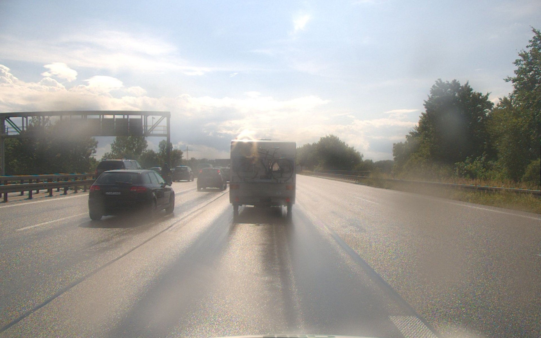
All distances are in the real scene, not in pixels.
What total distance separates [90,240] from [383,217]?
868cm

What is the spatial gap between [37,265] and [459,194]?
22281 millimetres

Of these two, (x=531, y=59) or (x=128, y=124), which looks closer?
(x=531, y=59)

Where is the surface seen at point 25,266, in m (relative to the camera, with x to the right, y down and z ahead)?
(-3.81, 1.45, 6.94)

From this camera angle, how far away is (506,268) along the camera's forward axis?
7051mm

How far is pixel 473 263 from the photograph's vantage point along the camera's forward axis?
7443 mm

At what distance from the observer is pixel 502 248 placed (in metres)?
8.94

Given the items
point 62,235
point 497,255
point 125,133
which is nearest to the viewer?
point 497,255

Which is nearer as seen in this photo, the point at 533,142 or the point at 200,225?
the point at 200,225

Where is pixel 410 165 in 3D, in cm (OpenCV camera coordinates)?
(1420, -8, 4746)

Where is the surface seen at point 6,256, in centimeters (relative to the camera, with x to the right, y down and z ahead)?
(-451, 144, 765)

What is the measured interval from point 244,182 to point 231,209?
90 centimetres

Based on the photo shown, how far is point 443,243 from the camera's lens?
374 inches

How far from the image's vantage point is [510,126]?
85.1 feet

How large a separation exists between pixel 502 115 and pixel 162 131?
40608 mm

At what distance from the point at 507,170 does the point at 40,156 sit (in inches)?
2757

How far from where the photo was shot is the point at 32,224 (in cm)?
1181

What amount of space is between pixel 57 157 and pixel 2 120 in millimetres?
17502

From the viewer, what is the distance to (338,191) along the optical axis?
3075 centimetres

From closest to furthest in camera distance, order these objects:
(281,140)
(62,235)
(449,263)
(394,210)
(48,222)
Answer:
1. (449,263)
2. (62,235)
3. (48,222)
4. (281,140)
5. (394,210)

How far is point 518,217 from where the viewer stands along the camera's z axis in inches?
580

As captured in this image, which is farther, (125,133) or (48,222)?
(125,133)

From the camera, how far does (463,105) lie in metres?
36.9
